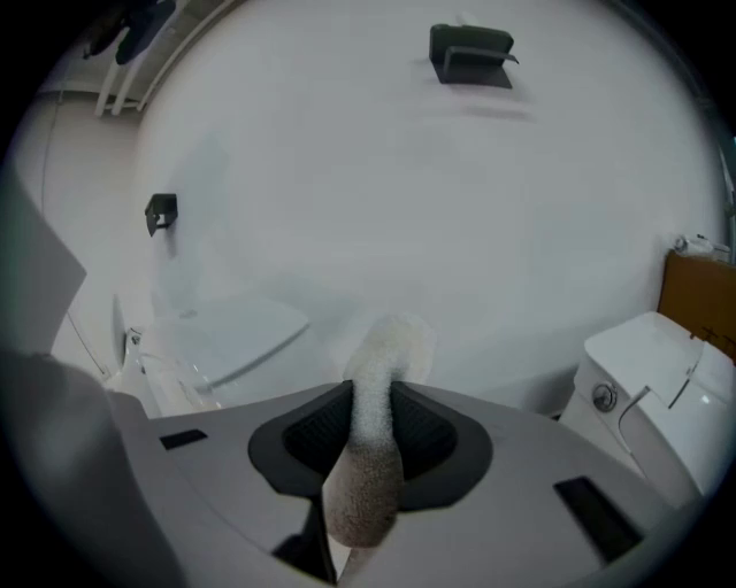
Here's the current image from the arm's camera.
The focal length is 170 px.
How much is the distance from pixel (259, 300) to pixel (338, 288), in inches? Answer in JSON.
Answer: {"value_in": 11}
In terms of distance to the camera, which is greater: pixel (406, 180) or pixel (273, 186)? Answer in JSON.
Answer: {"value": "pixel (273, 186)"}
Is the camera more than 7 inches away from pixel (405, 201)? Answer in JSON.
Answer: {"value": true}
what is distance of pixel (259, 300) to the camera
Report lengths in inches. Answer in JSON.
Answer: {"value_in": 19}
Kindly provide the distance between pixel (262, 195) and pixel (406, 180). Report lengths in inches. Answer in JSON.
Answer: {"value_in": 15}
